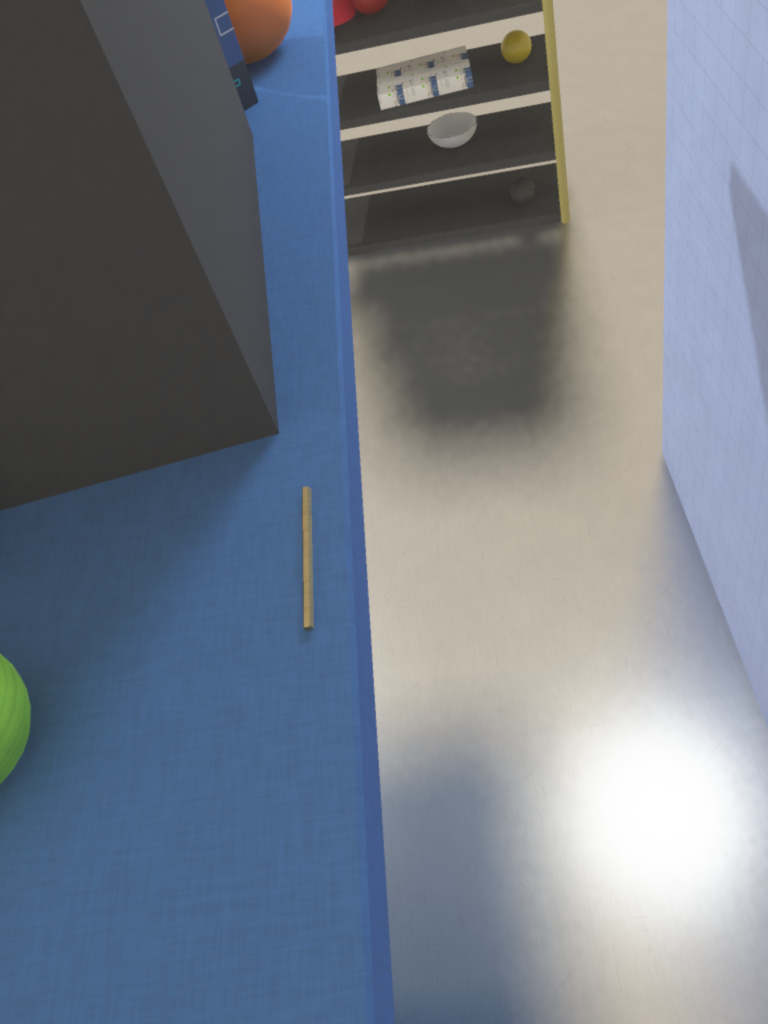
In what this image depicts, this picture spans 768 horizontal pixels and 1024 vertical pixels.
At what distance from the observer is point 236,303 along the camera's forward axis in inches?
14.57

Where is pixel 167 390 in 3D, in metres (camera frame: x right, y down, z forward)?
(-0.090, -0.051, 0.363)

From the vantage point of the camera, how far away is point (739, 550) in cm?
112.4

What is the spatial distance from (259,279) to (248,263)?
0.071ft

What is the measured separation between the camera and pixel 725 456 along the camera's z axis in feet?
3.608

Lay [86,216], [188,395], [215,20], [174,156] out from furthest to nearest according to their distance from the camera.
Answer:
1. [215,20]
2. [188,395]
3. [174,156]
4. [86,216]

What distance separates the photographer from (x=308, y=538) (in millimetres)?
340

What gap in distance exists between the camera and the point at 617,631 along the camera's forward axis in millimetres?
1306

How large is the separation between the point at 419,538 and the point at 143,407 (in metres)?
1.156

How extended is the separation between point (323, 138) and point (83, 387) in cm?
29.2

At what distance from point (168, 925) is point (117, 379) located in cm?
20.6

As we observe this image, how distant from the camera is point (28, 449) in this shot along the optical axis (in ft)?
1.232

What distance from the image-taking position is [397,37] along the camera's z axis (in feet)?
5.658

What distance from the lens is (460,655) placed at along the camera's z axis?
1.342m

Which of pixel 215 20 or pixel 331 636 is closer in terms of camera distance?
pixel 331 636

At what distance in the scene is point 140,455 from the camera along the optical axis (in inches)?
15.24

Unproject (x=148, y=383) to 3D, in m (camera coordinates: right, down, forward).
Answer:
(-0.097, -0.053, 0.359)

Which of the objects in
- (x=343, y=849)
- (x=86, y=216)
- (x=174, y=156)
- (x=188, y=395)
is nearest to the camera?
(x=343, y=849)

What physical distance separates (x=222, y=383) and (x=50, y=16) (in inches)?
5.72

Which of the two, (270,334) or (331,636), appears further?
(270,334)

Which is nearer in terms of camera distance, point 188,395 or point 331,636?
point 331,636

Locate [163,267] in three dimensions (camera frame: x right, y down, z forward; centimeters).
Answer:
(-8.1, -9.0, 32.1)

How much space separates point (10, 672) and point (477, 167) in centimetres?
185.0
